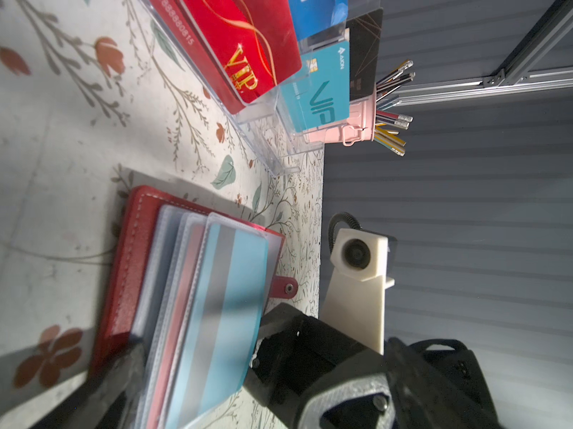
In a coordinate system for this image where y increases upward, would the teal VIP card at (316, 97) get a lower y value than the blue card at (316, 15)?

yes

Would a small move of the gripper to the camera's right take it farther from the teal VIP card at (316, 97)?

no

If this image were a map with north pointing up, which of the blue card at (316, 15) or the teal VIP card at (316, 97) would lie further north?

the blue card

